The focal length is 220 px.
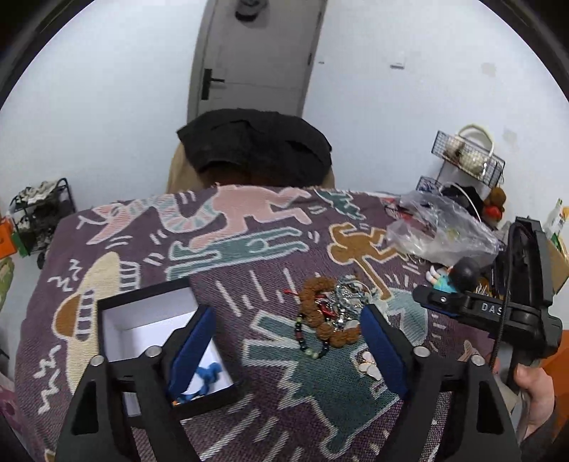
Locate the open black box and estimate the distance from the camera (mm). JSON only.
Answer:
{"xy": [142, 320], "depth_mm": 188}

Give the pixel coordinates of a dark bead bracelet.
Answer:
[306,338]

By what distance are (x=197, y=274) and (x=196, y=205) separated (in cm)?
16.4

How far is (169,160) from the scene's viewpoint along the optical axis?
4.411 ft

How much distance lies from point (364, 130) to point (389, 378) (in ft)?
4.095

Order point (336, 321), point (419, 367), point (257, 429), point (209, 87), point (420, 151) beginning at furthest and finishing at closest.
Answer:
point (209, 87)
point (420, 151)
point (336, 321)
point (257, 429)
point (419, 367)

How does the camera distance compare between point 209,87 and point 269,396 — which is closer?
point 269,396

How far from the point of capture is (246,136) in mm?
553

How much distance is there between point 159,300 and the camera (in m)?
0.185

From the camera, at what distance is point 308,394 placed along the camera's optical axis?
0.582 feet

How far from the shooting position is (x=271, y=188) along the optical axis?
44.8 centimetres

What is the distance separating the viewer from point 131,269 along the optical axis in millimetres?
248

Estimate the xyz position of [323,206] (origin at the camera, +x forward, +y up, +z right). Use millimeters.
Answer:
(472, 90, 81)

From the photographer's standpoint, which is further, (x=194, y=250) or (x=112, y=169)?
(x=112, y=169)

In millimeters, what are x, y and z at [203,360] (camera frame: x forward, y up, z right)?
(184, -111, -82)

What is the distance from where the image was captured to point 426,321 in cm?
26.8

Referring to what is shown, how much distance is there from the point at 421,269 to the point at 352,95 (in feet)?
3.829

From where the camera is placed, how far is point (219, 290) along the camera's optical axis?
0.259 metres

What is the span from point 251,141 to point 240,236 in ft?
1.180
